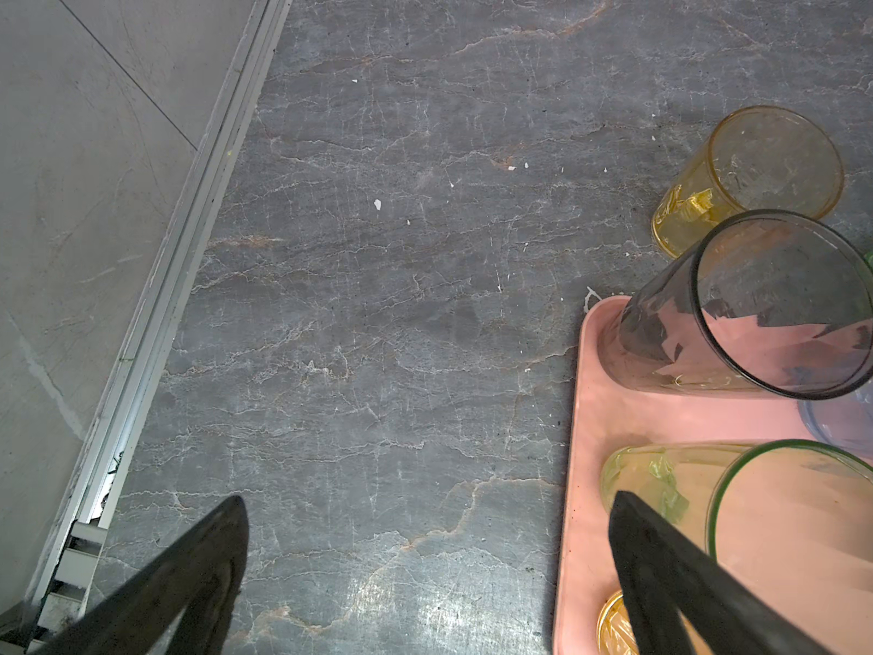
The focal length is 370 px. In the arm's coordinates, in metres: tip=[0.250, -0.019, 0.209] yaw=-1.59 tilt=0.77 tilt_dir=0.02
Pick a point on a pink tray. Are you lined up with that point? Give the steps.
Pink tray: pixel (622, 417)
Where the gripper would land, going straight down: (437, 463)
Offset right in the picture ≈ 0.143 m
Offset up in the picture ≈ 0.031 m
Picture right, in the arm's axes = (cos(yaw), sin(yaw)) = (cos(-1.59), sin(-1.59)) = (-0.019, -1.000)
Picture up, in the arm's axes = (-sin(yaw), cos(yaw)) = (1.000, -0.019)
Move = offset right × picture right + offset up × picture up = 0.143 × (-0.019, -1.000) + 0.031 × (1.000, -0.019) = (0.028, -0.144) m
New position = tip + move = (0.250, -0.019) + (0.028, -0.144) = (0.278, -0.163) m
Length of the move = √(0.028² + (-0.144)²) = 0.147 m
Lined up (within 0.02 m)? 0.147 ≥ 0.02, so no
